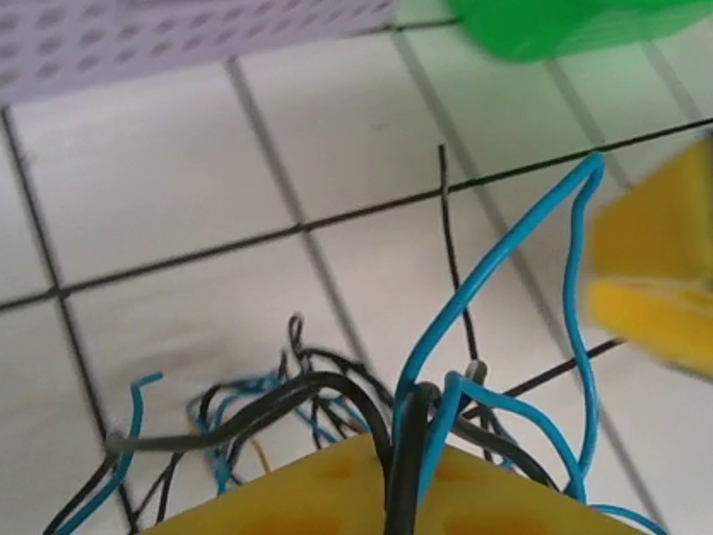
Query: For this photo, is pixel (481, 243) or pixel (105, 510) closer to the camera?
Result: Pixel (105, 510)
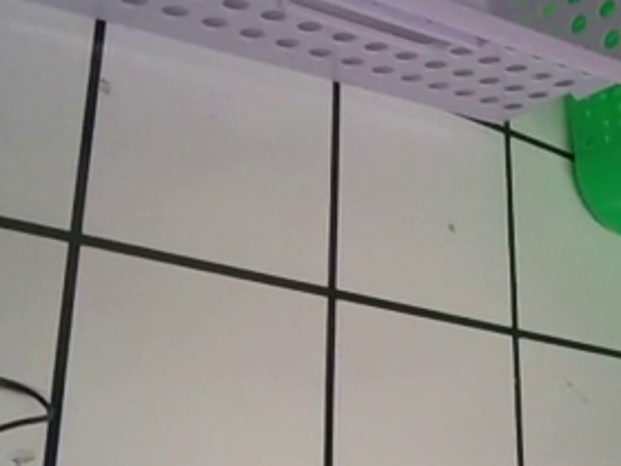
Query: For this photo, is pixel (174, 180) or pixel (573, 331) closer to the camera?
Result: Pixel (174, 180)
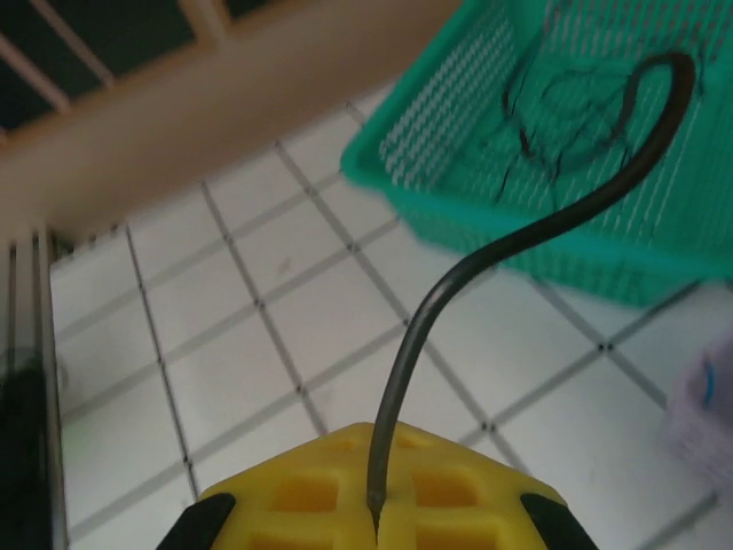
Query: For this photo, is pixel (447, 170) or pixel (243, 79) closer to the camera?
Result: Pixel (447, 170)
